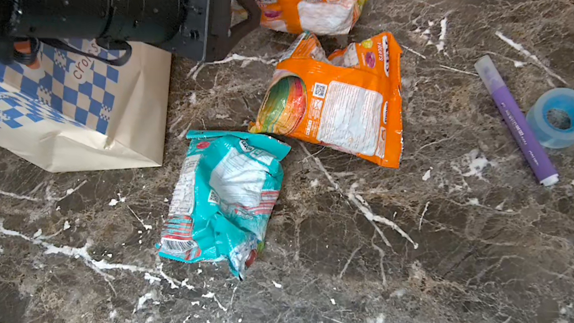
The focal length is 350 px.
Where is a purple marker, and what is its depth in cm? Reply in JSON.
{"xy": [515, 125], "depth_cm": 33.3}
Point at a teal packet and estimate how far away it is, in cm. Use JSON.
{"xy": [224, 201], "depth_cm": 33.4}
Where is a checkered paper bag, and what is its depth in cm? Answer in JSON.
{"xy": [14, 98], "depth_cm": 27.2}
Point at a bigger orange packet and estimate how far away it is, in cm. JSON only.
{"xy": [337, 108], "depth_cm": 33.6}
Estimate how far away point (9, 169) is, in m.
0.450
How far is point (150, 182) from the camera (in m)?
0.406
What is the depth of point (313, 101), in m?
0.331
